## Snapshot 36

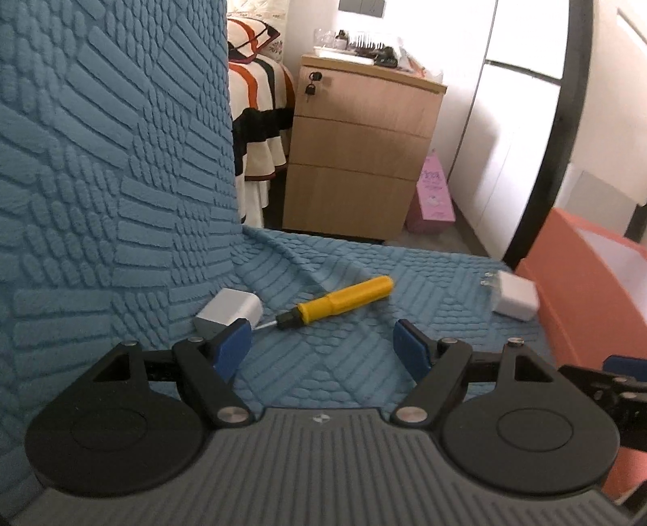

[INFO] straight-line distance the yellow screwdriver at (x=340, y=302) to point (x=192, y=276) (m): 0.131
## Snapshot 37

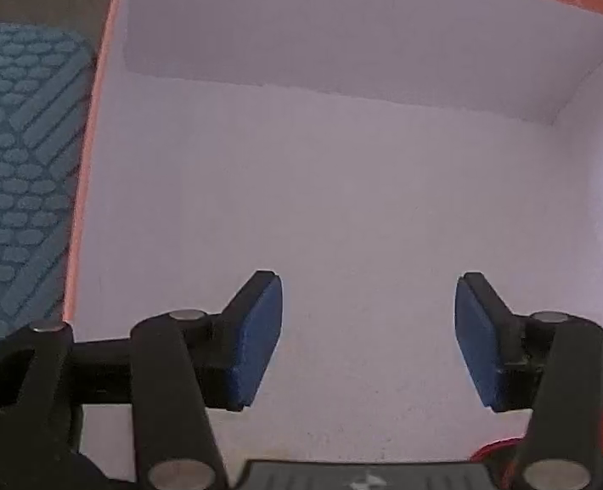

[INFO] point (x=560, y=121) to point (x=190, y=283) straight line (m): 0.280
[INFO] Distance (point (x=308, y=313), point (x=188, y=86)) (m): 0.151
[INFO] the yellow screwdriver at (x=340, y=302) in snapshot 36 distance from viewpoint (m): 0.272
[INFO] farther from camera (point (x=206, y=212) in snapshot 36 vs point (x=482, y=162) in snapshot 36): point (x=482, y=162) in snapshot 36
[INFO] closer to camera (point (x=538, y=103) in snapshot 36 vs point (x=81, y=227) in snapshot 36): point (x=81, y=227) in snapshot 36
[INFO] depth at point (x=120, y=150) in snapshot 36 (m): 0.129
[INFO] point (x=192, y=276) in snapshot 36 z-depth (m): 0.225
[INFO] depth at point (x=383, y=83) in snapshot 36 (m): 0.715
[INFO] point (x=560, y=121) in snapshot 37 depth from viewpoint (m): 0.416
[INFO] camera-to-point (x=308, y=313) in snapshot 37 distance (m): 0.317
